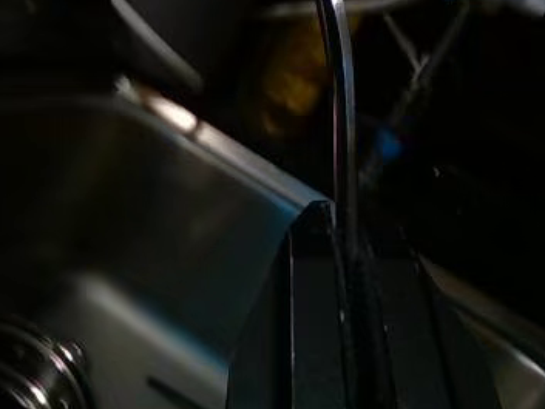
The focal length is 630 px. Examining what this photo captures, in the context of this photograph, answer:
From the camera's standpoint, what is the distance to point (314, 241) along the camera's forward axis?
9.0 cm

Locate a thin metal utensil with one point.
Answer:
(340, 79)

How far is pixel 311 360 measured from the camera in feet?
0.243

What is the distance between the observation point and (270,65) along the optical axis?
600 mm

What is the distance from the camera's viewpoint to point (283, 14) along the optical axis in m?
0.562

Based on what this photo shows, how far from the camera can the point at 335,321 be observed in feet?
0.257

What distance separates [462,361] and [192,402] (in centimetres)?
51.5

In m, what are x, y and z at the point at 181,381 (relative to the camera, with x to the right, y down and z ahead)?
(-0.080, 0.153, 0.569)

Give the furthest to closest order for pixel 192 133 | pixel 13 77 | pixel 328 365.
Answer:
pixel 192 133, pixel 13 77, pixel 328 365

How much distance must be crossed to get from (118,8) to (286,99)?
17.5 cm

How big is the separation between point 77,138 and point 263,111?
0.575ft

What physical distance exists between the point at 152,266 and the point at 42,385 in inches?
6.02

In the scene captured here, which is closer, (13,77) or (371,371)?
(371,371)

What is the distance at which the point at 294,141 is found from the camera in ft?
1.958

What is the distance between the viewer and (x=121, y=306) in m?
0.591

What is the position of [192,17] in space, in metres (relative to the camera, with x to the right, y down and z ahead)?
(-0.072, -0.167, 0.545)

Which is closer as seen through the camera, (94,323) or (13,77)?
(13,77)

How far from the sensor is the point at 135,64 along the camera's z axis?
56.4cm
